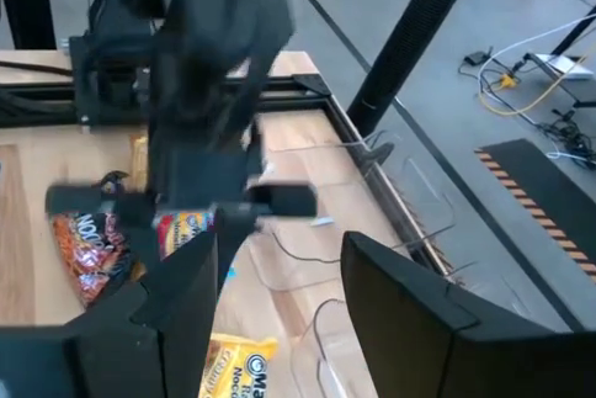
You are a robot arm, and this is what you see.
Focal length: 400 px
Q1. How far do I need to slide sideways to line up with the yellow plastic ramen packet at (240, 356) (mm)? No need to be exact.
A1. Left 18 mm.

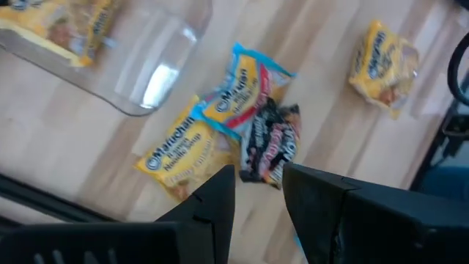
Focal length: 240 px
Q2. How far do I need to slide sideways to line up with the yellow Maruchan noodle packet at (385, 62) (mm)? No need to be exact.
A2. Right 238 mm.

